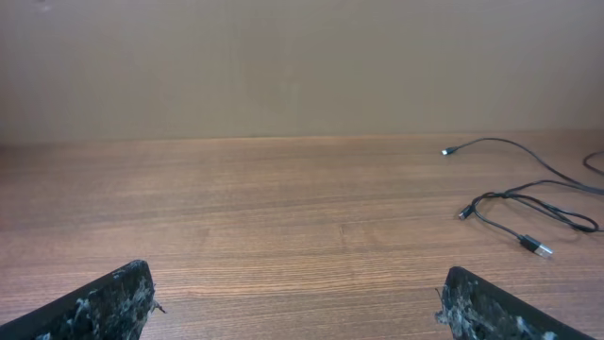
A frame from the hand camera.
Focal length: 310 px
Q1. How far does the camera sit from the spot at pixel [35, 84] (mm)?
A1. 542 mm

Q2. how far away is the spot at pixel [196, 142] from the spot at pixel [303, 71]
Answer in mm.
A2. 247 mm

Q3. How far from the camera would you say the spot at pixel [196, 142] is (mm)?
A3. 598 mm

